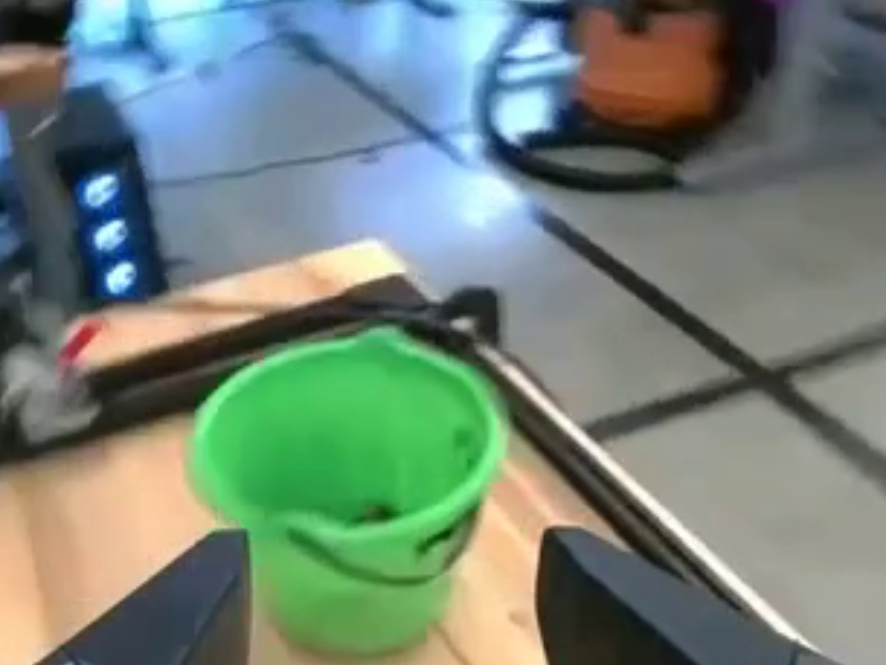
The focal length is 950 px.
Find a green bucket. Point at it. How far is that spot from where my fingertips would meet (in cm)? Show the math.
Where the fingertips would meet: pixel (422, 580), depth ≈ 10.9 cm
Green bucket: pixel (350, 437), depth ≈ 59.7 cm
Forward = object depth - fingertip depth = 59.7 - 10.9 = 48.8 cm
Right of the fingertips ≈ 0.2 cm
Down from the fingertips ≈ -0.7 cm
Distance = sqrt(forward^2 + right^2 + down^2) = sqrt(48.8^2 + 0.2^2 + (-0.7)^2) = 48.8 cm
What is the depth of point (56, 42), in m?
0.46
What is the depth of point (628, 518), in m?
0.61
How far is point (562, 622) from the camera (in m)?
0.10
